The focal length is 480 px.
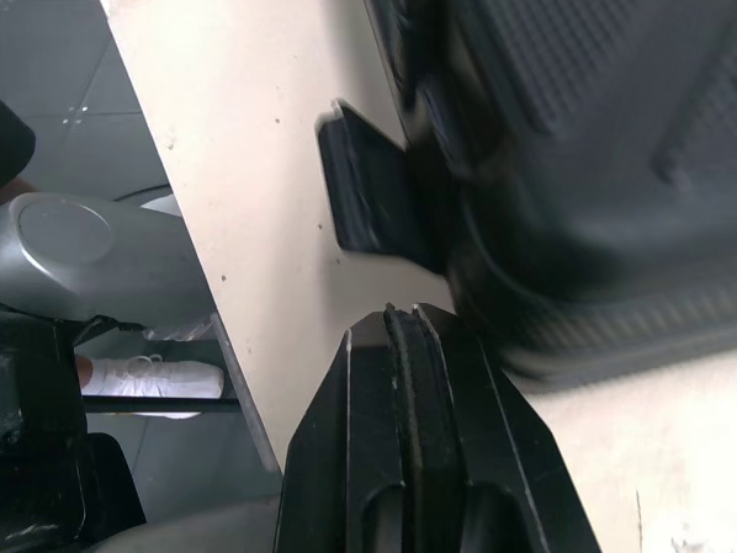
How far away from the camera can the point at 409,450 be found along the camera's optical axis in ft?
0.194

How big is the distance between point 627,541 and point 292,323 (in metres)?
0.084

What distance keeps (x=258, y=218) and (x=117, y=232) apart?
9.96 inches

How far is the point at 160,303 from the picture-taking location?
361 millimetres

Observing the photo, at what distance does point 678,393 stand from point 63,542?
251mm

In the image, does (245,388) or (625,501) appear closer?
(625,501)

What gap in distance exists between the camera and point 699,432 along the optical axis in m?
0.094

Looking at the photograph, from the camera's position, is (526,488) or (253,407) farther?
(253,407)

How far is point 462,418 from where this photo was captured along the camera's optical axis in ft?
0.205

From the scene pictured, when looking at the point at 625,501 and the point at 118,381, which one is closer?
the point at 625,501

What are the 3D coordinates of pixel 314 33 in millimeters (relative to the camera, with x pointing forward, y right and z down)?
(162, -18, -81)

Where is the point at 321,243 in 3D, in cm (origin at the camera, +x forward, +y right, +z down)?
(13.1, -1.3, -0.9)

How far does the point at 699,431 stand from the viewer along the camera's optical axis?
9.4cm

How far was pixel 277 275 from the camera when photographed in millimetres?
130

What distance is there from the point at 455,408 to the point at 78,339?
0.309m

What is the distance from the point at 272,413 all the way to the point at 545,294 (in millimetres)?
76

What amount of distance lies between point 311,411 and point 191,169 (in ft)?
0.355

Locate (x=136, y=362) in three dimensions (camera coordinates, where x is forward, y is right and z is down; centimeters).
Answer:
(85.5, -40.7, 15.0)

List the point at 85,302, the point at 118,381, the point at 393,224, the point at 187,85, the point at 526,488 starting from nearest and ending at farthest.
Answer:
1. the point at 526,488
2. the point at 393,224
3. the point at 187,85
4. the point at 85,302
5. the point at 118,381

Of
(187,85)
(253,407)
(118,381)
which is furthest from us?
(118,381)

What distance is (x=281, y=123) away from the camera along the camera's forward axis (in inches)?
5.85

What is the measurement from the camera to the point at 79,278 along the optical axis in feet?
1.015

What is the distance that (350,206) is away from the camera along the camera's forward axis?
0.275ft
